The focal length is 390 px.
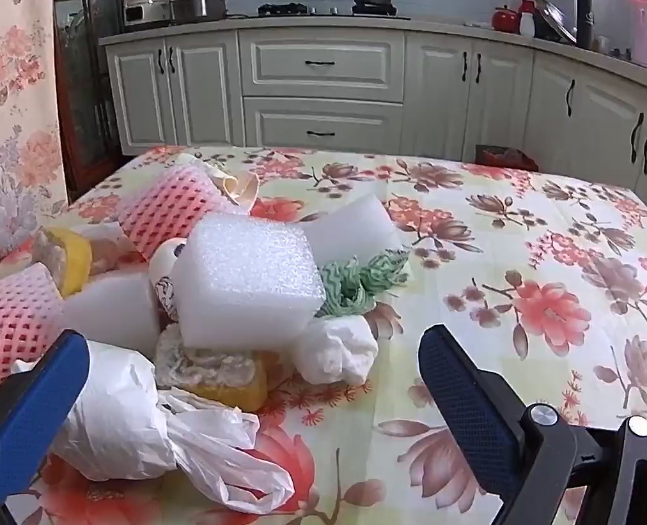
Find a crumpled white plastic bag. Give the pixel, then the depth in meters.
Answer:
(151, 421), 0.152 meters

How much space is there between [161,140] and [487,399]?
212.2 cm

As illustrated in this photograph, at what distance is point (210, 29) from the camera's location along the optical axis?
4.971ft

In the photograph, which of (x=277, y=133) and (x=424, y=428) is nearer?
(x=424, y=428)

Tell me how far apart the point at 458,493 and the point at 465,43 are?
1692 mm

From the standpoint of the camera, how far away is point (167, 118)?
5.935 feet

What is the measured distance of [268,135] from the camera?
70.51 inches

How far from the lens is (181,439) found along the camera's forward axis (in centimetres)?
15.7

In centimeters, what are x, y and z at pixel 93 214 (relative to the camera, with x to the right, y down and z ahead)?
(-26.7, -5.3, 40.2)

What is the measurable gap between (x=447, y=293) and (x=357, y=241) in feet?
0.299

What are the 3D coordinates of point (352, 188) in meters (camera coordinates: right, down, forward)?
(0.035, -0.086, 0.458)

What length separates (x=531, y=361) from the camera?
0.818 feet

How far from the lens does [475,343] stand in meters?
0.265

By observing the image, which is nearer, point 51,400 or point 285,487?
point 51,400

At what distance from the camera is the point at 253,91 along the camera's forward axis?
1675 mm

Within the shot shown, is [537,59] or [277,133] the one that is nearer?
[537,59]

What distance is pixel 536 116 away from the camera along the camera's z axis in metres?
1.431

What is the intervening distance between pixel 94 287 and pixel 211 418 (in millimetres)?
140
